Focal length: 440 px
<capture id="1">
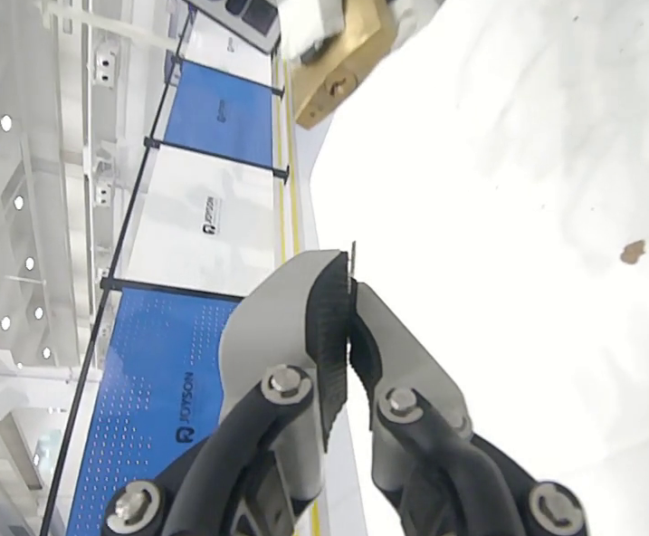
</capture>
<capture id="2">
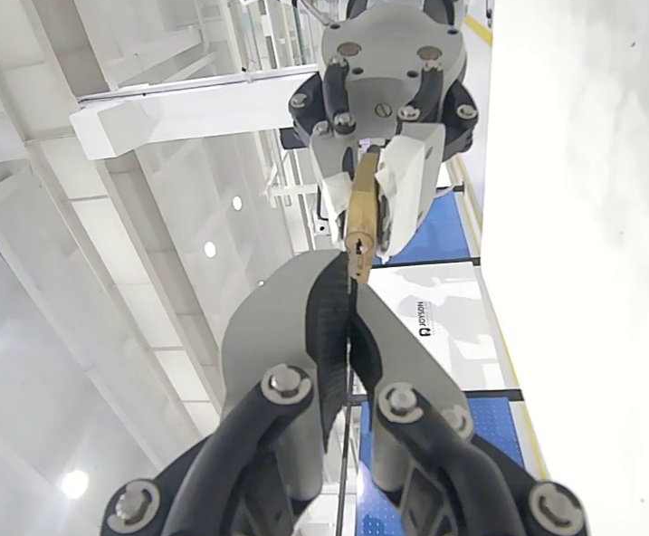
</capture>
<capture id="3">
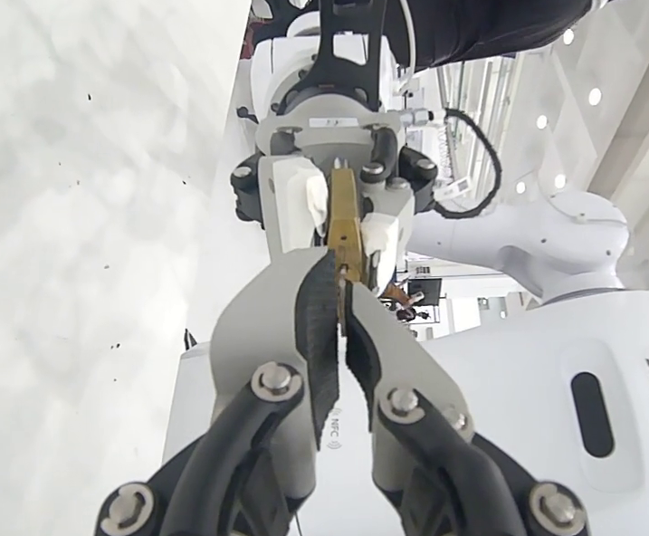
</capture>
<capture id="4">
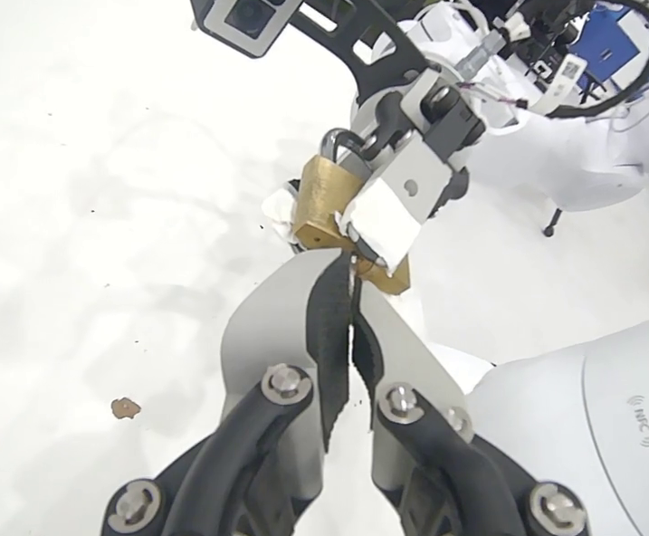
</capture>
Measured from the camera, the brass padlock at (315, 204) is 0.13 meters away.
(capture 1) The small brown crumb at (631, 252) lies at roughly 0.21 meters from the camera.
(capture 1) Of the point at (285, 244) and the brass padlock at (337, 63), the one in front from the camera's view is the brass padlock at (337, 63).
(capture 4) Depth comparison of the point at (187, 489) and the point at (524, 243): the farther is the point at (524, 243).
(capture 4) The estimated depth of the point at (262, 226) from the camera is 0.35 meters.
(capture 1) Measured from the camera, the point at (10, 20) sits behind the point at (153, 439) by 2.59 meters.
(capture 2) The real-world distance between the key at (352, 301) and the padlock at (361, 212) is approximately 0.05 meters.
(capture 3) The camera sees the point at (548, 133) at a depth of 5.64 meters.
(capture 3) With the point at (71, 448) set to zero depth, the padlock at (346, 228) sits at -0.11 meters.
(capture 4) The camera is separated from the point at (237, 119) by 0.40 meters.
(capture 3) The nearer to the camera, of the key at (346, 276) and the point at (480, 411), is the key at (346, 276).
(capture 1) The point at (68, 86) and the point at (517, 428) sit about 6.12 meters from each other.
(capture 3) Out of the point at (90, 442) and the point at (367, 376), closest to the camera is the point at (367, 376).
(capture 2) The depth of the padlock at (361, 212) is 0.16 meters.
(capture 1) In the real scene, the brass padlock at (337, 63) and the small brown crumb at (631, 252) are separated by 0.18 meters, point to point.
